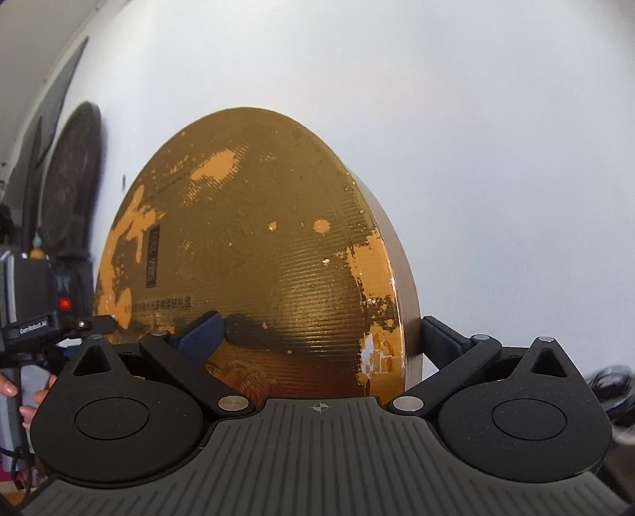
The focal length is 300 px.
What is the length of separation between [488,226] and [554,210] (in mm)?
67

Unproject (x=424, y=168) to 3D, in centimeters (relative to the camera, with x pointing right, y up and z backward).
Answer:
(8.9, 7.4, -24.5)

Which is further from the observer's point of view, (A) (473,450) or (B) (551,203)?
(B) (551,203)

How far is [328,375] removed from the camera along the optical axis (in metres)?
0.104

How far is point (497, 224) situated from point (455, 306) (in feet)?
0.254

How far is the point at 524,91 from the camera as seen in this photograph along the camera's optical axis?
208 millimetres

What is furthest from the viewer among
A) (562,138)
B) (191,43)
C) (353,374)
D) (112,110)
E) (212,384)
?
(112,110)

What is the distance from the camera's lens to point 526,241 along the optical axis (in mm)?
206

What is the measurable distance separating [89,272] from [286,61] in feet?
1.804

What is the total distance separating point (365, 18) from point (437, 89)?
15.0 centimetres

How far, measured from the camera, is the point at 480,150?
22.6 cm

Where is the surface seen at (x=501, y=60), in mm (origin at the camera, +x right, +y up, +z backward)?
(183, 199, -218)

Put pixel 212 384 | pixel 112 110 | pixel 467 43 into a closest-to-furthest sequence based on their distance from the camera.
pixel 212 384
pixel 467 43
pixel 112 110

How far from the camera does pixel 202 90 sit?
1.233 feet

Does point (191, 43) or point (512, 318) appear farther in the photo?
point (191, 43)

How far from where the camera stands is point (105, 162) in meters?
0.482

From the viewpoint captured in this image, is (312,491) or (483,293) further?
(483,293)

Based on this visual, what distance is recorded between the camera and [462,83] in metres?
0.234

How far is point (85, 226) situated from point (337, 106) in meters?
0.572

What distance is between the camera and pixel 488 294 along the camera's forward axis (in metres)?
0.216

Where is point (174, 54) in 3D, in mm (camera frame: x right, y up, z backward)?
(-295, 389, -431)

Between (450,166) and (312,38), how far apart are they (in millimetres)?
247

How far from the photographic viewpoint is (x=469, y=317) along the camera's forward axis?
221mm
